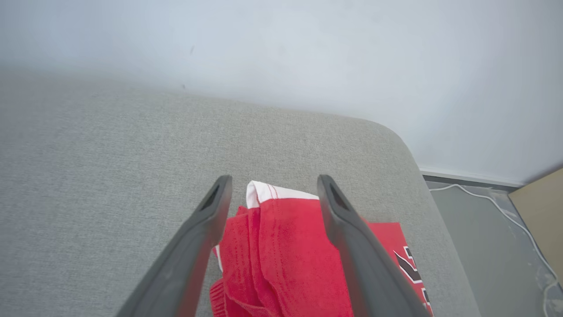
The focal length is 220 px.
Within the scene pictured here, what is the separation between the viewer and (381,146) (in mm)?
378

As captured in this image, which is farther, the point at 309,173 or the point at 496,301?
the point at 496,301

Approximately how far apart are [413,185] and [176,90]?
0.507 m

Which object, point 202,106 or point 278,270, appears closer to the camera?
point 278,270

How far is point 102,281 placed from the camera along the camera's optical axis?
6.93 inches

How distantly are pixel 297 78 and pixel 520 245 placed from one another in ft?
3.134

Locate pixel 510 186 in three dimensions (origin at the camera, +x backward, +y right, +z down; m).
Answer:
(-0.811, 0.905, 0.111)

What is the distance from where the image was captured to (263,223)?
0.521ft

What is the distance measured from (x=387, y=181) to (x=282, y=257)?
234mm

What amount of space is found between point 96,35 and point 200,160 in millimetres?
356

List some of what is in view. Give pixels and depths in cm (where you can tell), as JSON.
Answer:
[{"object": "garment", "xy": [282, 255], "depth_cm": 16.1}, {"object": "white cable", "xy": [522, 227]}, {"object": "tan board", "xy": [541, 211]}]

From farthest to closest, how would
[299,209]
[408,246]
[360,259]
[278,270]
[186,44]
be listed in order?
[186,44] → [408,246] → [299,209] → [278,270] → [360,259]

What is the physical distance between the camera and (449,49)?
0.408 meters

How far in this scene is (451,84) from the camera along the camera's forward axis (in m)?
0.469

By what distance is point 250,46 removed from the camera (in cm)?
40.9

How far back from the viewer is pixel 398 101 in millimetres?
506

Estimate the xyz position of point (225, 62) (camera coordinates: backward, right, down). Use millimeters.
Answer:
(-433, -110, -192)

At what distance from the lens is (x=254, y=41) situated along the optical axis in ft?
1.315
